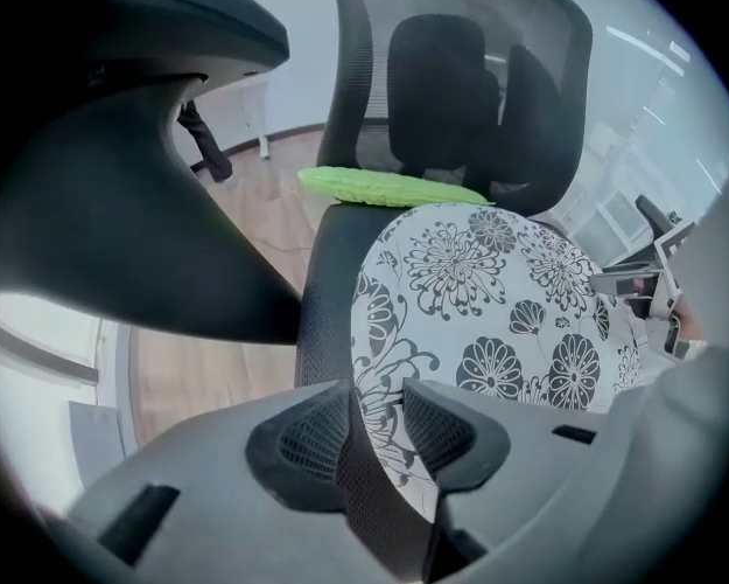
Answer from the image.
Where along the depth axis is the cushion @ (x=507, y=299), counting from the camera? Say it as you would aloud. six inches
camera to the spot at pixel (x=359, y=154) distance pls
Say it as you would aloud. eight inches
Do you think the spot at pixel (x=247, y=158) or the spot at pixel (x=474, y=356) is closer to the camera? the spot at pixel (x=474, y=356)
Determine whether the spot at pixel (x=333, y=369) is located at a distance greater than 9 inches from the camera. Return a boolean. false
